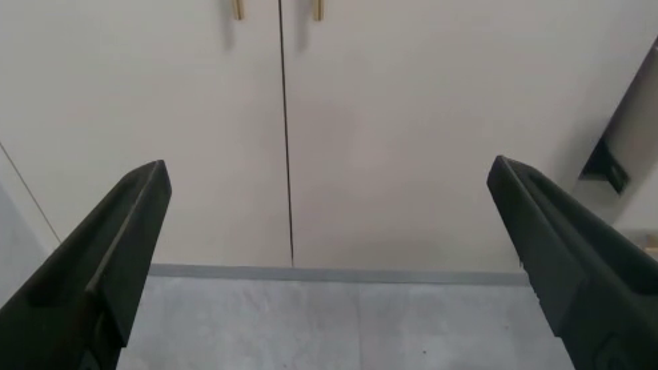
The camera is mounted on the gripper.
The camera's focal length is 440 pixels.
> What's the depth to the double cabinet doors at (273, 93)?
About 527 millimetres.
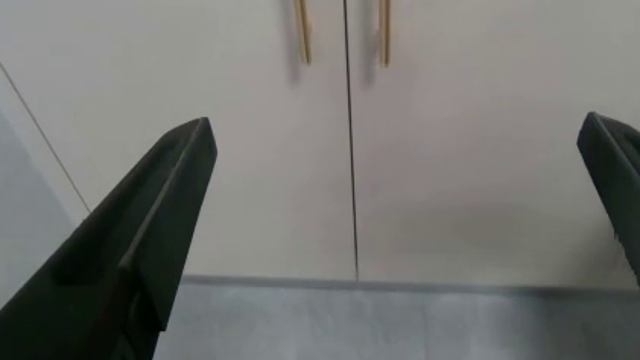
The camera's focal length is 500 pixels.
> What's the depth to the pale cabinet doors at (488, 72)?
About 524 millimetres.
